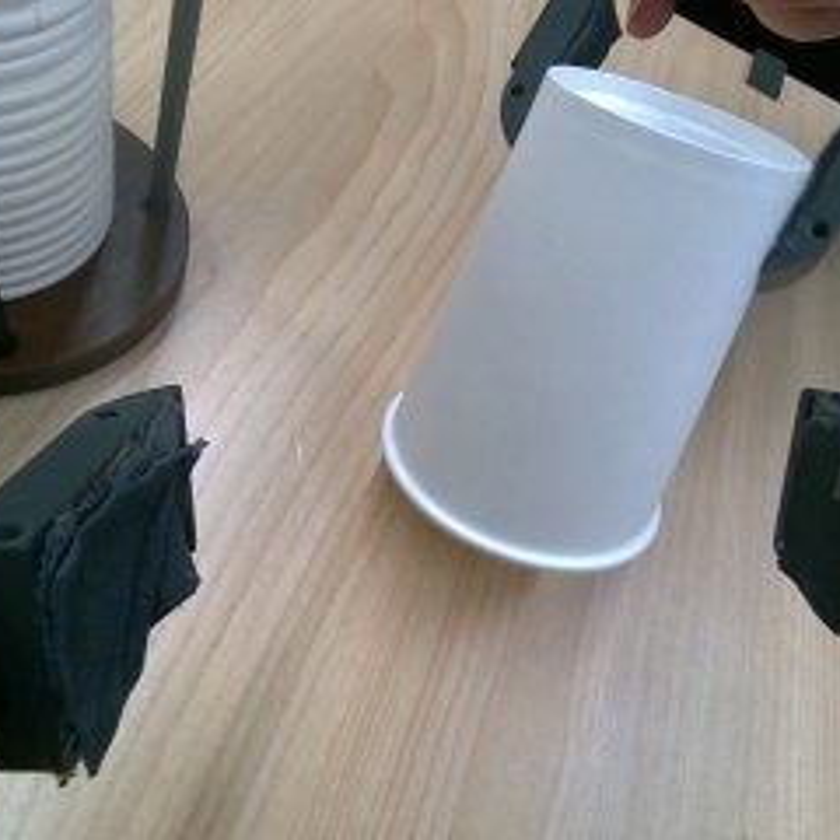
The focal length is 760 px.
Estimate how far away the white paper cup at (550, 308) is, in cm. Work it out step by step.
Real size ≈ 5.7 cm
Endpoints: (462, 271), (714, 377)
Apparent size = √((714 - 462)² + (377 - 271)²) = 273 px
Depth = focal length · real size / apparent size = 760 · 5.7 / 273 = 15.9 cm
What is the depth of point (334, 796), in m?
0.162
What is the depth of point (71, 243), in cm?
19.1
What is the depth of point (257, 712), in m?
0.166
